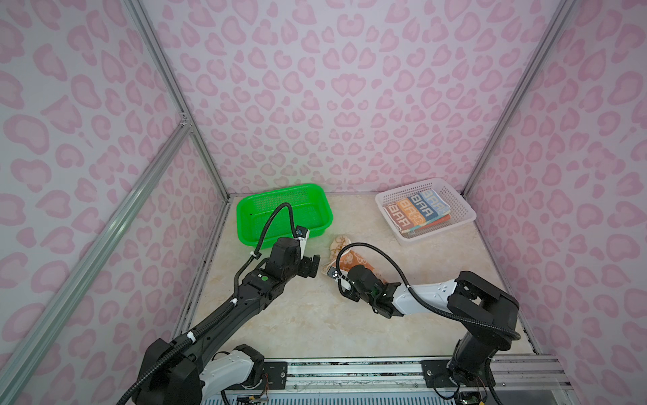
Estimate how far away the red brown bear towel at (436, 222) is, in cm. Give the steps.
Real size ~ 14.8 cm
Edge pixels: (421, 229), (451, 215)
Apparent size = sqrt((451 - 421)**2 + (229 - 215)**2) = 33 px
Focal length ~ 250 px
Distance = focal length * real size / apparent size = 250 * 14.8 / 33 = 112.1 cm
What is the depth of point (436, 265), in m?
0.984
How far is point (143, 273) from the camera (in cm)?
75.7
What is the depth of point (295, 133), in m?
1.023
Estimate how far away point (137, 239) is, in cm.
73.6
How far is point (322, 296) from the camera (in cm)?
91.0
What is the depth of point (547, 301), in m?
0.815
